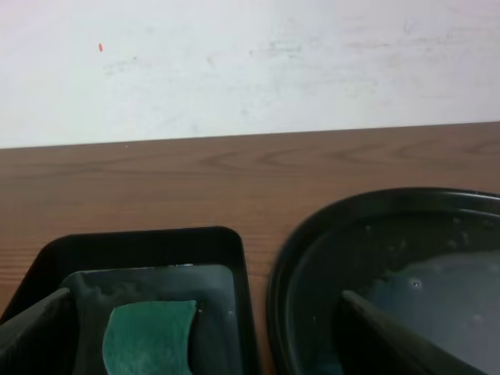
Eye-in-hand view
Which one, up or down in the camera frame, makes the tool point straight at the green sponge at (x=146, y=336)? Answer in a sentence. For pointing at the green sponge at (x=146, y=336), the required shift in the wrist image is down.
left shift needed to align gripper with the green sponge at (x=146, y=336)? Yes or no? yes
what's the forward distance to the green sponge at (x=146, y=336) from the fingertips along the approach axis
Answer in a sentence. In the gripper's forward direction, the gap from the tips to the green sponge at (x=146, y=336) measures 9.8 centimeters.
